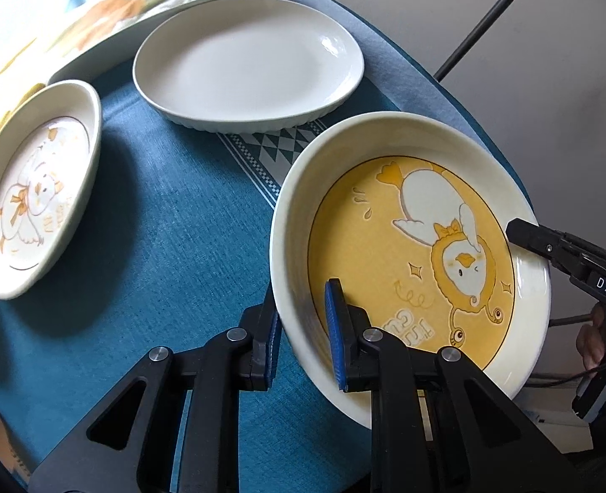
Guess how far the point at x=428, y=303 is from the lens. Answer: From the look of it, the point at x=428, y=303 is 0.135 metres from the camera.
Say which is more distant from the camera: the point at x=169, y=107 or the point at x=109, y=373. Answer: For the point at x=169, y=107 versus the point at x=109, y=373, the deeper object is the point at x=169, y=107.
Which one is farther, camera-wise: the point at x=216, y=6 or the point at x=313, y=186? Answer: As for the point at x=216, y=6 and the point at x=313, y=186, the farther away is the point at x=216, y=6.
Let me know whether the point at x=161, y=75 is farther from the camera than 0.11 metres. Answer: yes
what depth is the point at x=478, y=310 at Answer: The z-distance from the camera to the point at x=478, y=310 is 0.136 metres.
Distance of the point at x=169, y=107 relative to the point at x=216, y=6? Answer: Measured in 3D, the distance from the point at x=216, y=6 to the point at x=169, y=107 is 0.137 metres.
